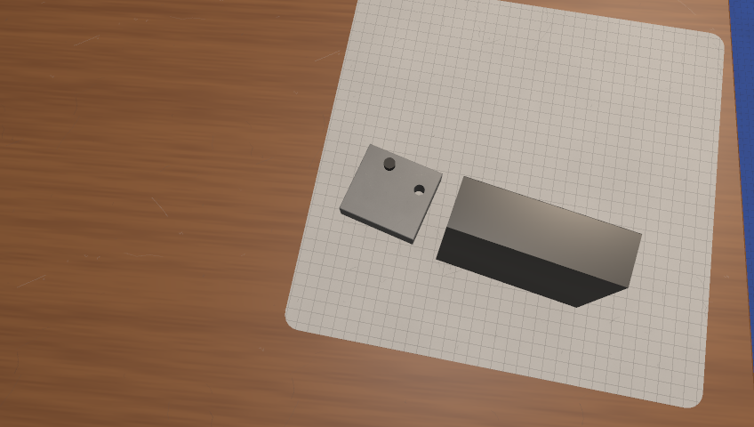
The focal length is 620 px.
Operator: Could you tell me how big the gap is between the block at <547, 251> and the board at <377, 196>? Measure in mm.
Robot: 20
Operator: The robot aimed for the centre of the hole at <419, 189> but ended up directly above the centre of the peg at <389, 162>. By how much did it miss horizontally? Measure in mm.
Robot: 33
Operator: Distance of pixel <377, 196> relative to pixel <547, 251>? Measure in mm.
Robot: 163
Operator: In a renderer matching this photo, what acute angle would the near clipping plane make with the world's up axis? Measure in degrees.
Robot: 75
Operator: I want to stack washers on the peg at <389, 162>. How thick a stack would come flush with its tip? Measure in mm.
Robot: 6
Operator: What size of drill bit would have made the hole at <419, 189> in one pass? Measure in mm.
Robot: 9
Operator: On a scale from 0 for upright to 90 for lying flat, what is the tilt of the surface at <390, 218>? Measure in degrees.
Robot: 90
